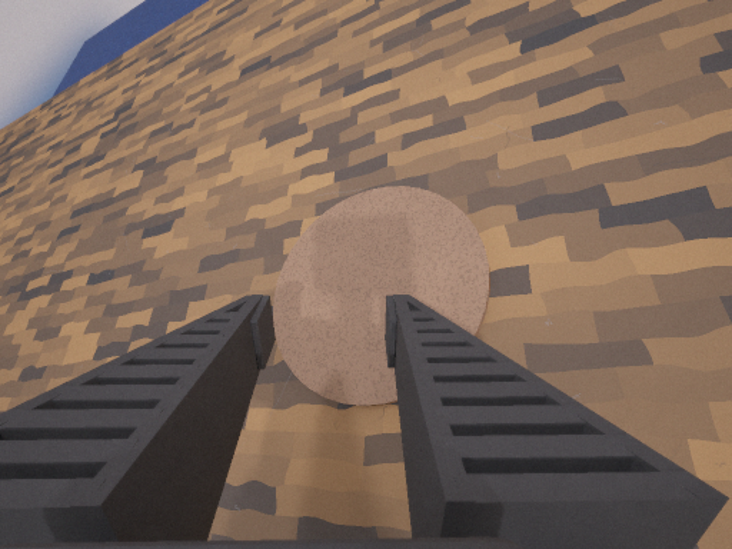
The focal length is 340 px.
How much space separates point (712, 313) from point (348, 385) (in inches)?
4.77

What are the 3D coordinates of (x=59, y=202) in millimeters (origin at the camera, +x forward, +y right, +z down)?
(351, -313, -74)

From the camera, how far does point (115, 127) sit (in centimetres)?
37.0

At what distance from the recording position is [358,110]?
211 mm

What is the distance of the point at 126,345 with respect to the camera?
0.701 ft

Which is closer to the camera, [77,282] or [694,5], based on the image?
[694,5]

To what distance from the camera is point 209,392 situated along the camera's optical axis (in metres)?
0.07

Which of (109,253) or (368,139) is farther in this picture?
(109,253)

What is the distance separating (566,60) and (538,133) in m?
0.04

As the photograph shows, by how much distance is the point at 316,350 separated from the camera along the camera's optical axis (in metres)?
0.15

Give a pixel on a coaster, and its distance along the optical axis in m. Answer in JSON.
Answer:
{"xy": [358, 278], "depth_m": 0.157}

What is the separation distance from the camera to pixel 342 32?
256mm

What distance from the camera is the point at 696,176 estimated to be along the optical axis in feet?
0.39

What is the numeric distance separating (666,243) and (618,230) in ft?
0.05

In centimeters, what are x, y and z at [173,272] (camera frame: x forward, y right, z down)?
(22.4, -12.5, -0.1)

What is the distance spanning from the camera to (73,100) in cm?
47.6

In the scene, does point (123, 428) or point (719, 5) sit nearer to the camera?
point (123, 428)

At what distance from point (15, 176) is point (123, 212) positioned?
0.31m
